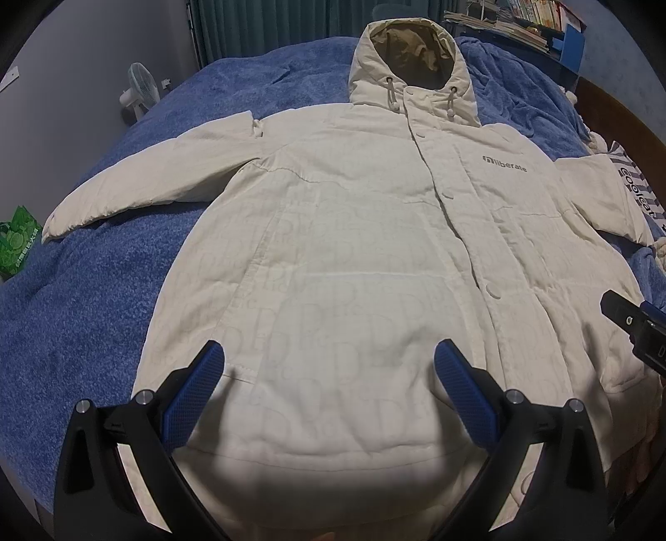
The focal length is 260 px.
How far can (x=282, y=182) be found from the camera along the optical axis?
0.25 metres

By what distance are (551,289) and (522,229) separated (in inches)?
3.48

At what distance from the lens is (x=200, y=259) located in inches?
6.84

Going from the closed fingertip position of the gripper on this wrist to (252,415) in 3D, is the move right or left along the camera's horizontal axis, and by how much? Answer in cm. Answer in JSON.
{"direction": "left", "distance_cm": 3.8}

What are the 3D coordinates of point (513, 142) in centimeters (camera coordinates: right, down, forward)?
(32.4, -23.2, 32.8)

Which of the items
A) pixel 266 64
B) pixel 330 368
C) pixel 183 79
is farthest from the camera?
pixel 183 79

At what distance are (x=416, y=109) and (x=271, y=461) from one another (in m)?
0.48

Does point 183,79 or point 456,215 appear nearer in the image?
point 456,215

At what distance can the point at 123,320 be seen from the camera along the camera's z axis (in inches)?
6.40

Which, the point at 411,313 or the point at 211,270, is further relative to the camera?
the point at 211,270

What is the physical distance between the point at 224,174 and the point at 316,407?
0.25m

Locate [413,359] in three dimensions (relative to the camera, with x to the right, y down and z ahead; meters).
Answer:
(0.041, 0.044, 0.119)

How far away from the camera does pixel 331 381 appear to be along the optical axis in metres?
0.11

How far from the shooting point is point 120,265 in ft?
0.61

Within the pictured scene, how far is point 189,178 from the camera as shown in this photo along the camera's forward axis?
9.80 inches

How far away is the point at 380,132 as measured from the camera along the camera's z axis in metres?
0.34

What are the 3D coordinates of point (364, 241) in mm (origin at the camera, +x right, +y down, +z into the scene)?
(25, -23, 192)

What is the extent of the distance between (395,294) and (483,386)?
8.4 cm

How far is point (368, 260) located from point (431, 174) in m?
0.18

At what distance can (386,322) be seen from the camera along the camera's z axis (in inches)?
5.25

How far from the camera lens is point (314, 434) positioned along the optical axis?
0.10 metres

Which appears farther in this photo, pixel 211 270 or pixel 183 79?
pixel 183 79

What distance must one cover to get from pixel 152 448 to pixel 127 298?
191 mm

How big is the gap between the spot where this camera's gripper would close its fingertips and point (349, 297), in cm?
2.9

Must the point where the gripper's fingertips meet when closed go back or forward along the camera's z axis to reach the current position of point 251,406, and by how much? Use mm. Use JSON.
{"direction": "back", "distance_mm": 21}

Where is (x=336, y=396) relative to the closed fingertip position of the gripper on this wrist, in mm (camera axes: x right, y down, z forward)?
(2, 23, -22)

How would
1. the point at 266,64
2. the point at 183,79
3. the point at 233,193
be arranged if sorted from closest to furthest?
the point at 233,193
the point at 266,64
the point at 183,79
